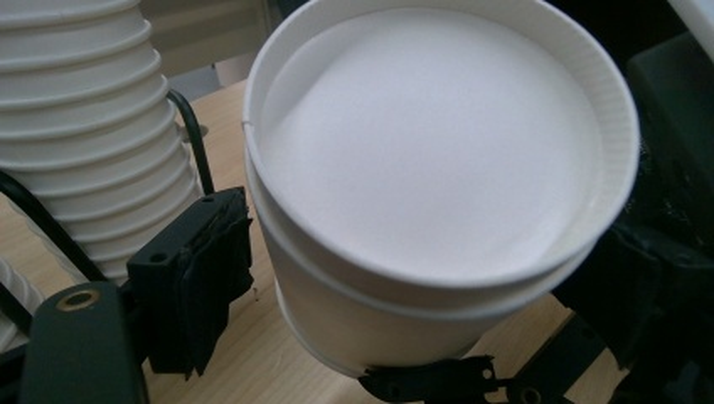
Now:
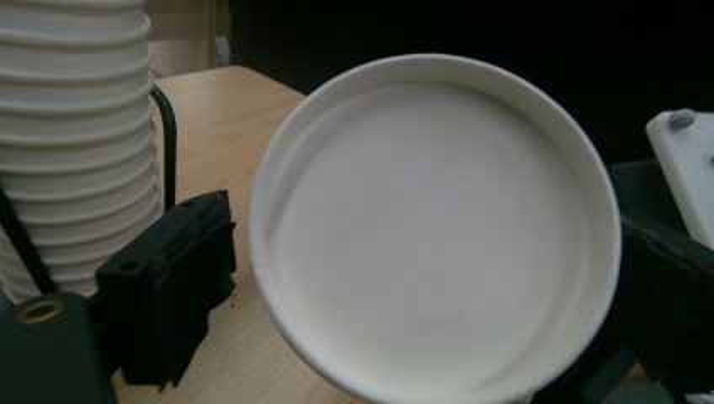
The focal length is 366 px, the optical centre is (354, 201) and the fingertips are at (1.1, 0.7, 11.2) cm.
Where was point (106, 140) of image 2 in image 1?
[130, 150]
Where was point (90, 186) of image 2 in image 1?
[124, 199]
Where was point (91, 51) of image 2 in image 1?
[90, 63]
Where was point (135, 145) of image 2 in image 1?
[163, 151]
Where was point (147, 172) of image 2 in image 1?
[182, 177]
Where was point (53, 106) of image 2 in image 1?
[68, 126]
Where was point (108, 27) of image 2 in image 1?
[103, 37]
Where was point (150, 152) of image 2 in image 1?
[182, 156]
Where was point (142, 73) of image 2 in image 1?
[151, 77]
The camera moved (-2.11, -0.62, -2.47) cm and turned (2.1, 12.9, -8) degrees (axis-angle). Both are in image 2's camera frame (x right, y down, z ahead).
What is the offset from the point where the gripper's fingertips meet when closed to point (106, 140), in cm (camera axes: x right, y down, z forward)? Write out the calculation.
Same point in image 1: (130, 150)
Lens distortion: small
Corrected for the turn = (130, 150) rotated by (-2.1, -12.9, 8) degrees = (9, 113)
Disparity in x = 9 − 106 = -97 px
Pixels from centre = 9 − 354 = -345 px
Depth = (focal length × move right − pixels from centre × move ahead) ÷ disparity = (366 × (-2.11) − (-345) × (-2.47)) ÷ (-97) = (-772.26 − 852.15) ÷ (-97) = -1624.41 ÷ (-97) = 16.7 cm
Right of the camera = (x − centre x) × depth ÷ focal length = (106 − 354) × 16.7 ÷ 366 = -11.3 cm
Down from the camera = (y − centre y) × depth ÷ focal length = (140 − 201) × 16.7 ÷ 366 = -2.8 cm
Offset = (right, down, depth) − fingertips = (-11.3, -2.8, 16.7) − (1.1, 0.7, 11.2) = (-12.4, -3.5, 5.5) cm
Is that point where the fingertips would close? no
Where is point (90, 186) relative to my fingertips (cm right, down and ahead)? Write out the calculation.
Same point in image 1: (124, 199)
Lens distortion: small
Corrected for the turn = (124, 199) rotated by (-2.1, -12.9, 8) degrees = (-10, 169)
Disparity in x = -10 − 90 = -100 px
Pixels from centre = -10 − 354 = -364 px
Depth = (focal length × move right − pixels from centre × move ahead) ÷ disparity = (366 × (-2.11) − (-364) × (-2.47)) ÷ (-100) = (-772.26 − 899.08) ÷ (-100) = -1671.34 ÷ (-100) = 16.7 cm
Right of the camera ≈ -12.2 cm
Down from the camera ≈ -0.7 cm
Offset = (right, down, depth) − fingertips = (-12.2, -0.7, 16.7) − (1.1, 0.7, 11.2) = (-13.3, -1.4, 5.5) cm
Is that point where the fingertips would close? no
